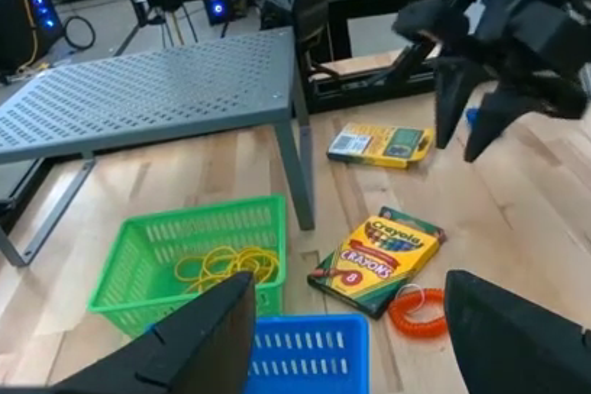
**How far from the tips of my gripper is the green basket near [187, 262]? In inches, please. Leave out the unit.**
14.3

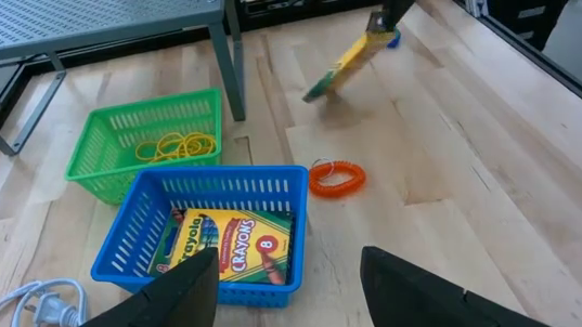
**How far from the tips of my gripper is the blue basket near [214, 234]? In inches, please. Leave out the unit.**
7.8

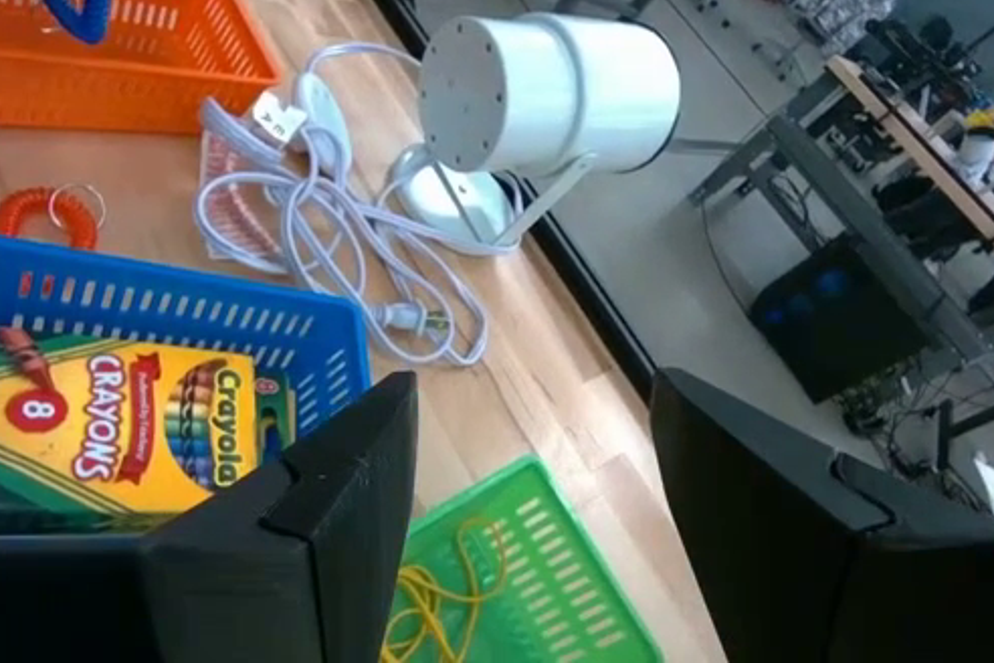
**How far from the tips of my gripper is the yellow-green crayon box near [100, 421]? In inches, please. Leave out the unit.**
8.0

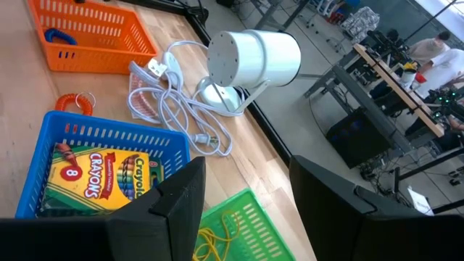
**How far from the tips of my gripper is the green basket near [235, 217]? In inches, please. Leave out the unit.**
9.9

